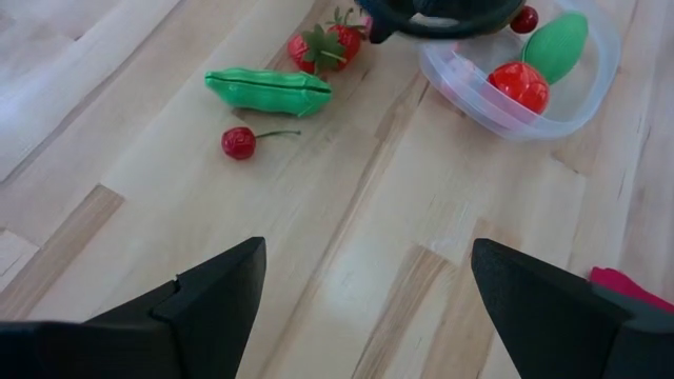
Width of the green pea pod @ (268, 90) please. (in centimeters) 2.9cm
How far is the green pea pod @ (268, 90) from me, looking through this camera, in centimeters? 25.3cm
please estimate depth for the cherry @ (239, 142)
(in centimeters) 24.6cm
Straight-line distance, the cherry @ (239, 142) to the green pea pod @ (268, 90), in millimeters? 45mm
